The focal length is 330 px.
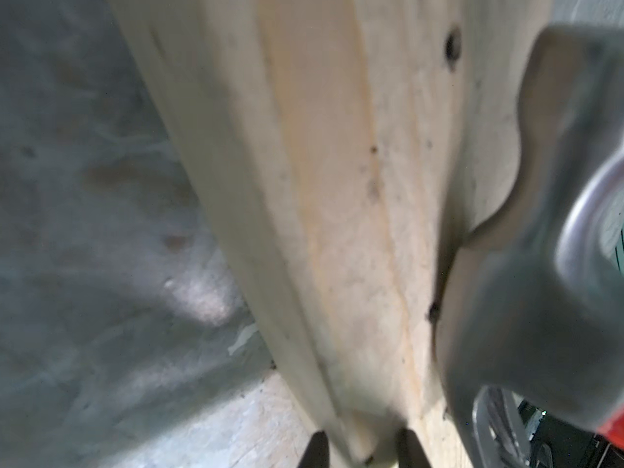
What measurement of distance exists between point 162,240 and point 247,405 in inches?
2.24

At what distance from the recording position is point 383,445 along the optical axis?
8.3cm

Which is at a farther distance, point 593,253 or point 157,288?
point 157,288

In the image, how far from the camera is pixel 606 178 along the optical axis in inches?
2.00

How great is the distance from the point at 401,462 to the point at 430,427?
22 millimetres

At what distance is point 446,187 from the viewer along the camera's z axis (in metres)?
0.067

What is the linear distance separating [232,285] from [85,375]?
1.36 inches

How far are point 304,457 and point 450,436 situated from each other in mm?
60

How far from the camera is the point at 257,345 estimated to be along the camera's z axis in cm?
10.0

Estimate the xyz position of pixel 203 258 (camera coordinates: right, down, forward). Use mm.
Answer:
(-25, 6, 85)

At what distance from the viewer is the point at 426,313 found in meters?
0.076

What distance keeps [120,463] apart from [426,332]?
0.271 feet

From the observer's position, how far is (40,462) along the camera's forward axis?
77 millimetres

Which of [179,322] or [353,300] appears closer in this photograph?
[353,300]

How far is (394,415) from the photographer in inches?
3.20

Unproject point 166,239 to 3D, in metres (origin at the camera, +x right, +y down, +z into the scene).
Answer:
(-0.031, 0.002, 0.079)

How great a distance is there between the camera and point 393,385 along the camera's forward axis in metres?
0.077

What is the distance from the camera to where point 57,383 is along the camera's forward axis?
7.5 cm

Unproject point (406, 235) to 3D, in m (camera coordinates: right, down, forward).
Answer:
(0.019, 0.001, 0.064)

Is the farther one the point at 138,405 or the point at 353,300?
the point at 138,405

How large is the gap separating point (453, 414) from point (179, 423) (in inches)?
2.97
